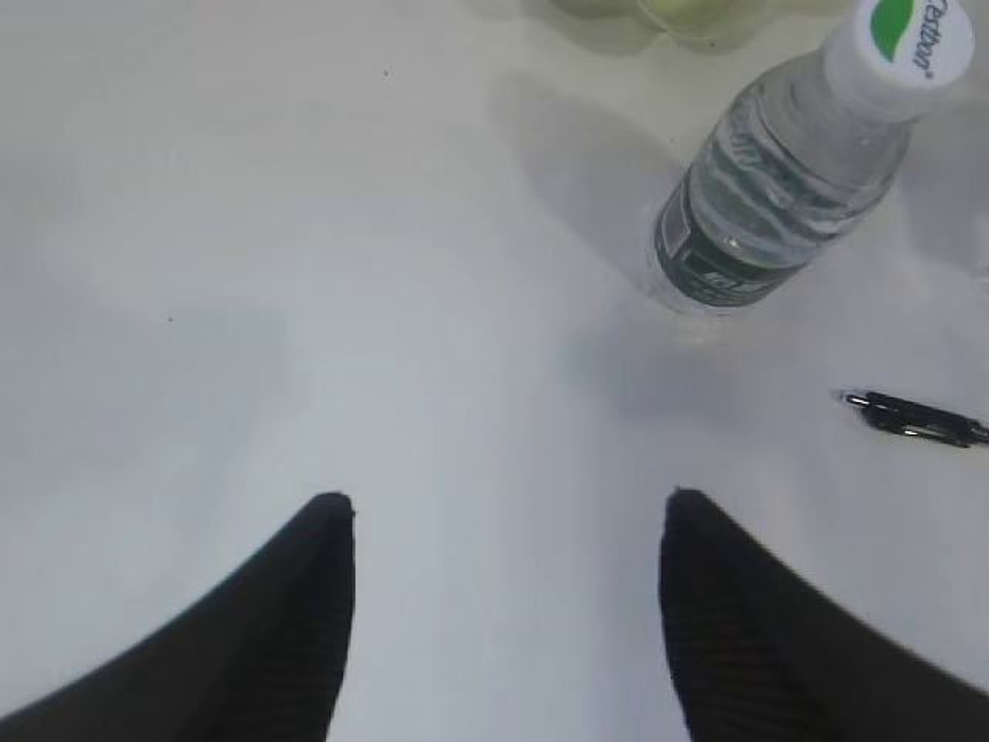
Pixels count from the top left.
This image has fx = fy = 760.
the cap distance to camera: 191 millimeters
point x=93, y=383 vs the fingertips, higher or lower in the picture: higher
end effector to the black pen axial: 210 millimeters
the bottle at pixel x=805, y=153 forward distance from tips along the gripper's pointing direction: 132 millimeters
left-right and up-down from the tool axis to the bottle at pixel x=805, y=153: 89 millimeters to the right, 45 millimeters up
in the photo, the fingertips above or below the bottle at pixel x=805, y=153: below
